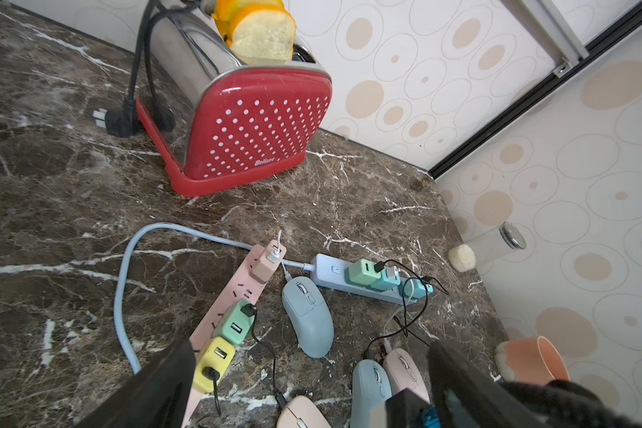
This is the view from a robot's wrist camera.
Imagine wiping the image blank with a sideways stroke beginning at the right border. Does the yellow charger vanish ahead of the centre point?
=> no
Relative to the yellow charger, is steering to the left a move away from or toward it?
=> toward
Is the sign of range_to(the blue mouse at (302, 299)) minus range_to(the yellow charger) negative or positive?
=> positive
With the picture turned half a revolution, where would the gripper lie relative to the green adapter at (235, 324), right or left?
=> left
